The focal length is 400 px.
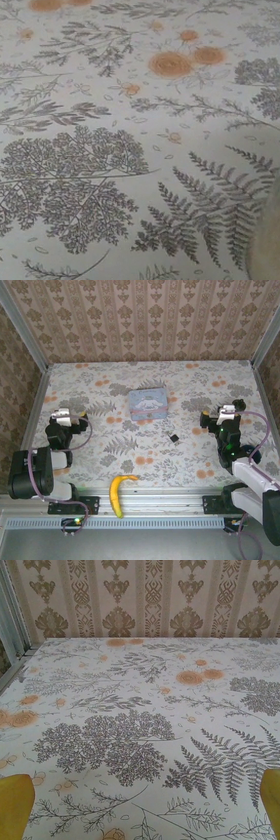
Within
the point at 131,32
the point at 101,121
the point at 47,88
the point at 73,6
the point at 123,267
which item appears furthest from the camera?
the point at 73,6

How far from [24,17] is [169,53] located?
17.2 centimetres

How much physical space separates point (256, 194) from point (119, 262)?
0.347ft

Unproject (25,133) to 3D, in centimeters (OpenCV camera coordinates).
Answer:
(-9.1, -0.5, 31.4)

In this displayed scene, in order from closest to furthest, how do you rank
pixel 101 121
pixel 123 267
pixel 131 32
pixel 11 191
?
1. pixel 123 267
2. pixel 11 191
3. pixel 101 121
4. pixel 131 32

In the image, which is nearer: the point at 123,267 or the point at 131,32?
the point at 123,267

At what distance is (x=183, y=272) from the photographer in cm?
24.5

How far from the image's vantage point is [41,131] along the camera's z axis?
0.317 m

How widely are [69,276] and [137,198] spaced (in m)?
0.068

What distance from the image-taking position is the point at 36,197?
0.904ft

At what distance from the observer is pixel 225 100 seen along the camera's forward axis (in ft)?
1.150

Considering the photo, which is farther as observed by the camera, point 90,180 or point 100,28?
point 100,28

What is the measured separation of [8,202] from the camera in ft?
0.892

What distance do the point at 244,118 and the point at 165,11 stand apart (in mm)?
181

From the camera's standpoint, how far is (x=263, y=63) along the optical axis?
387 mm

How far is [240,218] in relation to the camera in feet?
0.890

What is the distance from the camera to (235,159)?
305 millimetres

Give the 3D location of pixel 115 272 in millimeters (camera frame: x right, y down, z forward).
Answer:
(-15, 77, 243)

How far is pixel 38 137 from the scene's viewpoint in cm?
31.2

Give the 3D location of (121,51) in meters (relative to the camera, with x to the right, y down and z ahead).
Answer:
(-0.019, -0.088, 0.394)

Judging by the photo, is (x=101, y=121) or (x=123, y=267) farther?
(x=101, y=121)

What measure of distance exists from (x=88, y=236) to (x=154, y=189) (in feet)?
0.185

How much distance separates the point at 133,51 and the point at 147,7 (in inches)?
3.57
